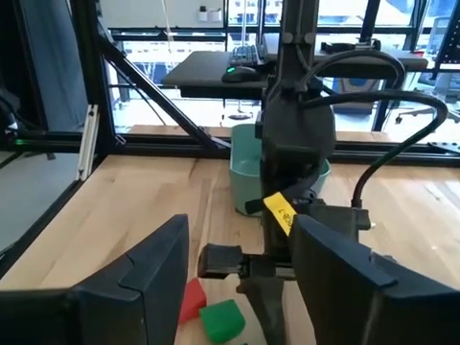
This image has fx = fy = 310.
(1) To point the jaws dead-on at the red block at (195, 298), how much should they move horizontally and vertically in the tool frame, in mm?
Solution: 30 mm to the left and 177 mm down
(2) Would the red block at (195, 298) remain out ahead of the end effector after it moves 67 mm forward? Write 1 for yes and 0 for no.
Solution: 1
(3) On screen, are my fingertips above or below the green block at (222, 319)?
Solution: above
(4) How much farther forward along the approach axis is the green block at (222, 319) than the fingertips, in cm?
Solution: roughly 13.6 cm
